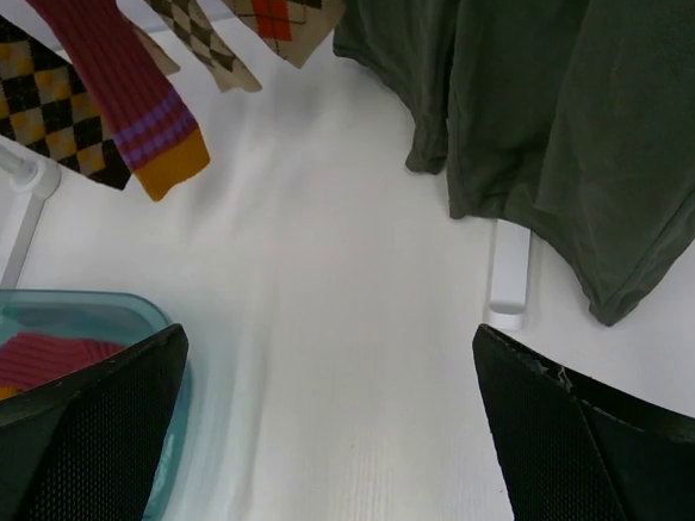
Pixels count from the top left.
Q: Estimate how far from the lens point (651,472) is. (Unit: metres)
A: 0.066 m.
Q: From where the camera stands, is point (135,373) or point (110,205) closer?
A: Point (135,373).
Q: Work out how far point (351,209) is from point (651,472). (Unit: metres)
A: 0.441 m.
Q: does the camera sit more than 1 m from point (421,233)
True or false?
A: False.
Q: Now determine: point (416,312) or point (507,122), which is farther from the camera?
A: Point (416,312).
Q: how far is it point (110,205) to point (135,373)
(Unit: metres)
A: 0.547 m.
